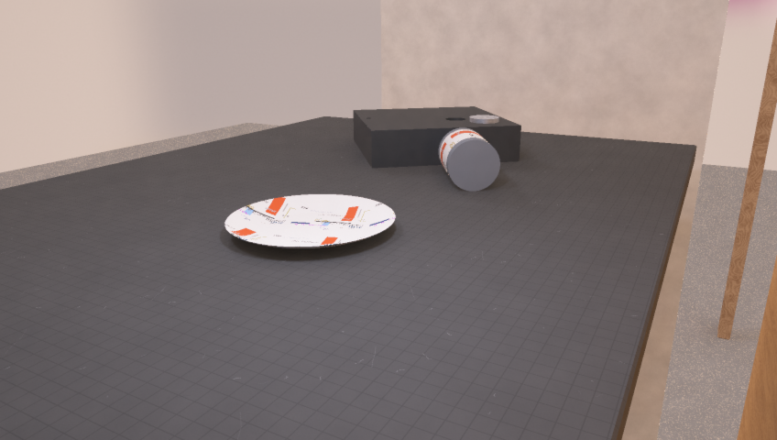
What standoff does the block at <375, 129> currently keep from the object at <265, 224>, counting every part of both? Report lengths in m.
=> 0.188
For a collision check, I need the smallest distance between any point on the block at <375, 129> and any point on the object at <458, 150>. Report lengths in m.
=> 0.017
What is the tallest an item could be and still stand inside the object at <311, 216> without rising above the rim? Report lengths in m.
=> 0.012
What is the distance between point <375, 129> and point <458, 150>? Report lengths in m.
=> 0.164
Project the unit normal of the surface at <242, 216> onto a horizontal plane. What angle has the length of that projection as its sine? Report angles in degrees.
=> 26
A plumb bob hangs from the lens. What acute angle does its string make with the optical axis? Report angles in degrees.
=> 72
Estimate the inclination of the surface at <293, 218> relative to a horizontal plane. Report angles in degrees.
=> 1
